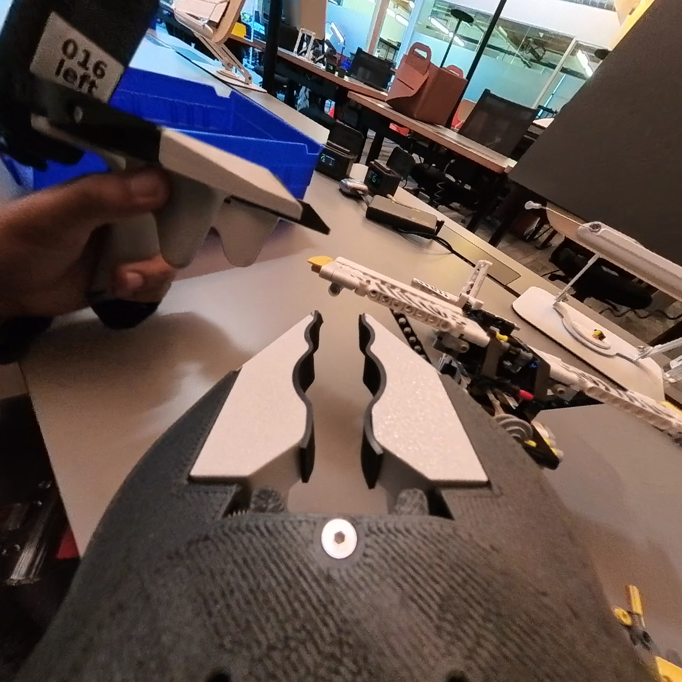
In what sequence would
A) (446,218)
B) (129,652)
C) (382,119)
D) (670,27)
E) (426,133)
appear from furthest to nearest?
(382,119)
(426,133)
(446,218)
(670,27)
(129,652)

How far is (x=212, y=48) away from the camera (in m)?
0.935

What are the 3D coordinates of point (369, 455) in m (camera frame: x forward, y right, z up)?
(0.075, 0.008, -0.030)

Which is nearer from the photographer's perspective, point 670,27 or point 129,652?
point 129,652

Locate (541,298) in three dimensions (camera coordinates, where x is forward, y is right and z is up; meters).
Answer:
(0.506, 0.355, 0.075)

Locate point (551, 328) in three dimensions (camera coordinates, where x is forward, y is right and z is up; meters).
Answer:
(0.437, 0.322, 0.020)

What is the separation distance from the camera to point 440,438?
0.237ft

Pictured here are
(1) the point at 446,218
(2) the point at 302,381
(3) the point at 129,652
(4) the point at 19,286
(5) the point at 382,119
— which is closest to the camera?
(3) the point at 129,652

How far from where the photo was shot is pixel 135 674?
0.121 feet

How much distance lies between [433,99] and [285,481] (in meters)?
2.485

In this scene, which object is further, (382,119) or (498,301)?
(382,119)

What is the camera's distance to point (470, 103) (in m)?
2.799

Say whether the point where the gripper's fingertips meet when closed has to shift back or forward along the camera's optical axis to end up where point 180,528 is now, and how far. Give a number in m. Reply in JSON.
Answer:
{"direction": "back", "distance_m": 0.098}

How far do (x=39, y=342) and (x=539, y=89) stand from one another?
662.0 centimetres

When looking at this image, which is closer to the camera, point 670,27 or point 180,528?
point 180,528

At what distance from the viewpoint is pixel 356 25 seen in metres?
4.867

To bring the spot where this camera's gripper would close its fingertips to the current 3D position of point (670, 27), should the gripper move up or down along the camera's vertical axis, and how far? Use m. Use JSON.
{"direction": "up", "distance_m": 0.337}

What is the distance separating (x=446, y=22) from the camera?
15.493 feet

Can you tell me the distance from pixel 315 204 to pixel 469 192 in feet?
6.446

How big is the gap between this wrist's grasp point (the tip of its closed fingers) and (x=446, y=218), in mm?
658

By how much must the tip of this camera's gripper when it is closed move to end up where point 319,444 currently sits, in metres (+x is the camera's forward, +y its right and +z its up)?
(0.048, -0.015, -0.087)

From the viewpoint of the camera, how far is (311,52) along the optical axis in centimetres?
219.9

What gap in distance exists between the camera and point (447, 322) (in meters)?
0.176

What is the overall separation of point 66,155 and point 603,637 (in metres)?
0.295

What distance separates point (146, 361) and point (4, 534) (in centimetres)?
12.4

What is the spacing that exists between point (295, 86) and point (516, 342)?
11.432ft

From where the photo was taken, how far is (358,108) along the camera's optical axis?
2.382 metres
